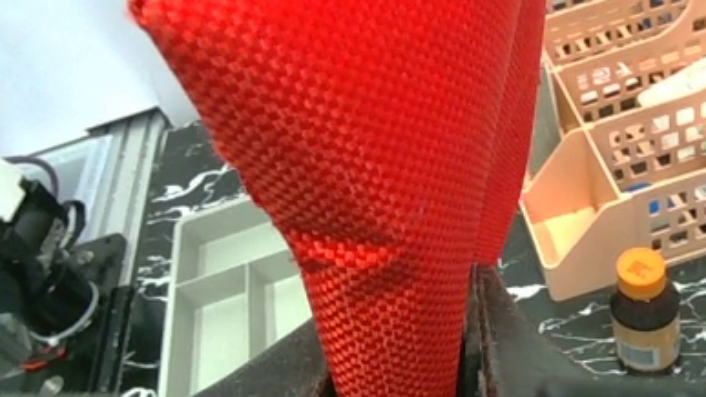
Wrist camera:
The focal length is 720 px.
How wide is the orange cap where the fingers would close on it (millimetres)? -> approximately 28 mm
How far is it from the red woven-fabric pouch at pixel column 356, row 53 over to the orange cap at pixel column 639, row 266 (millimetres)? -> approximately 392 mm
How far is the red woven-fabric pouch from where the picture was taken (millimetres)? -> approximately 63 mm
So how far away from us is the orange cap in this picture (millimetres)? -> approximately 433 mm
